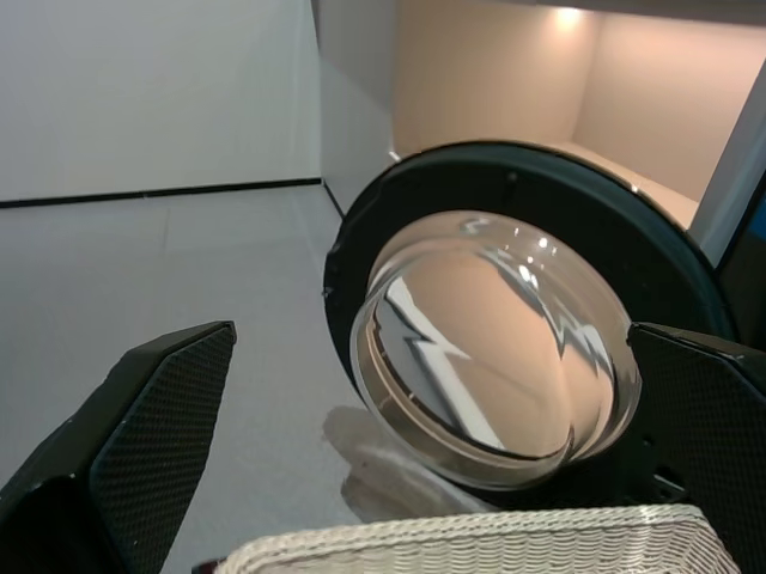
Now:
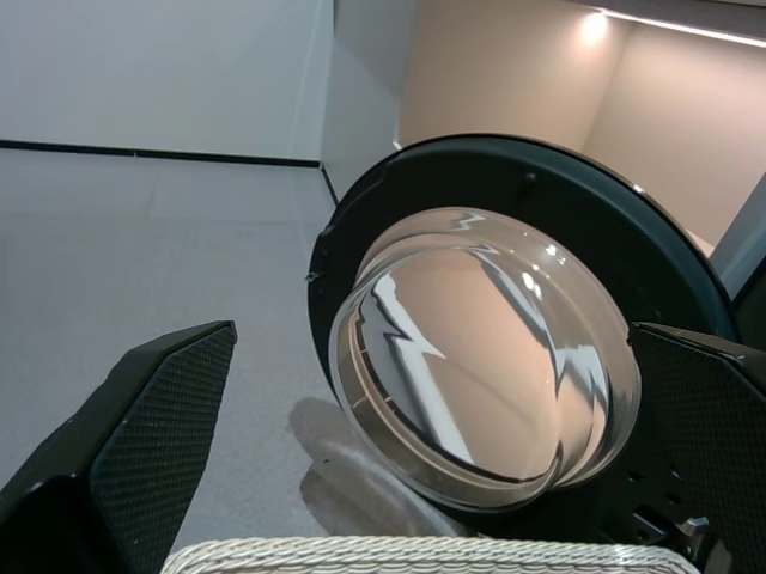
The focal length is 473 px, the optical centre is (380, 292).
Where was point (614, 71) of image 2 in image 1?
[595, 51]
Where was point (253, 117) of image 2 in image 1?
[251, 144]
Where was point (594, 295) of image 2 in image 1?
[586, 278]
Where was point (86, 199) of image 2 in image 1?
[105, 243]
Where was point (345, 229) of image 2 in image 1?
[352, 244]
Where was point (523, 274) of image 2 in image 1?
[520, 267]
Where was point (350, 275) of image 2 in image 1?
[362, 286]
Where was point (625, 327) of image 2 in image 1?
[621, 307]
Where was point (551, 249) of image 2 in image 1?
[542, 241]
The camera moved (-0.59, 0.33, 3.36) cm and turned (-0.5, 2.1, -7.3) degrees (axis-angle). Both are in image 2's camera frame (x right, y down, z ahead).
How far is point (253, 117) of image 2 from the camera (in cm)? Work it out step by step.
Match in image 1: (251, 144)
Lens distortion: small
With the camera's turn undone = (251, 144) rotated by (0.5, -2.1, 7.3) degrees = (252, 121)
Disparity in y = 121 − 117 = 4 px, too small to triangulate
Depth ≈ 161.8 cm
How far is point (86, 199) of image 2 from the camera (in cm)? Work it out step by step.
Match in image 1: (105, 243)
Lens distortion: small
With the camera's turn undone = (105, 243) rotated by (0.5, -2.1, 7.3) degrees = (90, 201)
Disparity in x = 90 − 86 = 4 px, too small to triangulate
Depth ≈ 127.6 cm
